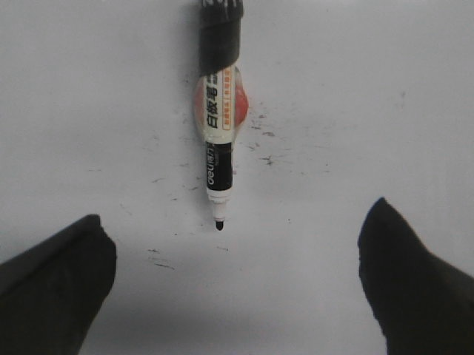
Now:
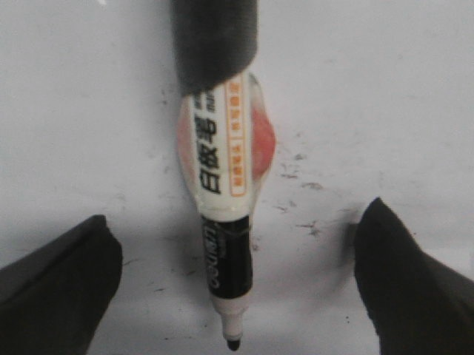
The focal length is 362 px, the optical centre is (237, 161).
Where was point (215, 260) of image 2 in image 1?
[212, 167]
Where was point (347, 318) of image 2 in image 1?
[289, 220]
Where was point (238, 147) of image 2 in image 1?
[227, 103]
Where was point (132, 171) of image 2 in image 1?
[164, 121]
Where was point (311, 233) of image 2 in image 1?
[268, 163]
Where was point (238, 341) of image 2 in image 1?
[222, 222]
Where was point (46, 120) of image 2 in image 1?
[116, 88]
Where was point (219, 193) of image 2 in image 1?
[216, 127]
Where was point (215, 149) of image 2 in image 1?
[216, 103]
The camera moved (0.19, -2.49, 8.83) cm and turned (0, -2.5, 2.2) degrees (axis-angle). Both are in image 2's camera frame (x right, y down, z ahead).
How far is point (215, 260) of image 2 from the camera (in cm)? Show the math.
Match in image 1: (212, 167)
Lens distortion: small
Corrected for the turn = (212, 167) rotated by (0, 2.5, -2.2) degrees = (228, 168)
Shift in y = 168 - 260 = -92 px
Pixels from centre = 168 - 161 = 7 px
Depth = (focal length * move down - pixels from centre * move ahead) / shift = (362 * (-2.49) - 7 * 8.83) / (-92) = (-901.38 - 61.81) / (-92) = -963.19 / (-92) = 10.5 cm
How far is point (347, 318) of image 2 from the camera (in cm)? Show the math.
Match in image 1: (289, 220)
Lens distortion: small
Corrected for the turn = (289, 220) rotated by (0, 2.5, -2.2) degrees = (307, 218)
Shift in y = 218 - 318 = -100 px
Pixels from centre = 218 - 161 = 57 px
Depth = (focal length * move down - pixels from centre * move ahead) / shift = (362 * (-2.49) - 57 * 8.83) / (-100) = (-901.38 - 503.31) / (-100) = -1404.69 / (-100) = 14.0 cm
